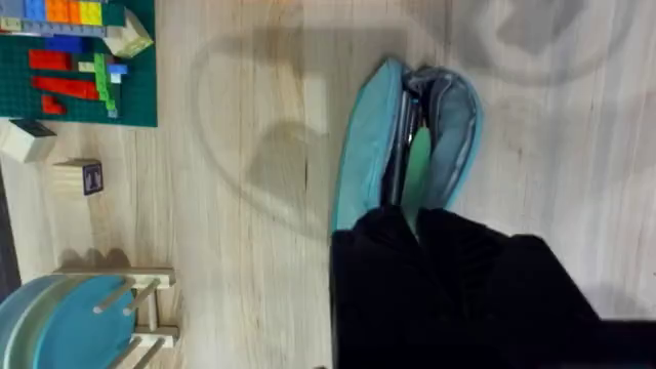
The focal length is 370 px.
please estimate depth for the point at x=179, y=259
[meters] 0.398 m
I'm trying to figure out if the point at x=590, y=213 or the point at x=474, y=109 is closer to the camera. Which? the point at x=474, y=109
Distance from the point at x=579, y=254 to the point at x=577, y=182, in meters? 0.076 m
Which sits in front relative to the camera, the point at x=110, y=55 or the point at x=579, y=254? the point at x=110, y=55
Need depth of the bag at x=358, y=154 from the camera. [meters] 0.302 m
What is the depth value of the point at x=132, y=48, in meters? 0.337 m
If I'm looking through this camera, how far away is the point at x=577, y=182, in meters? 0.369 m
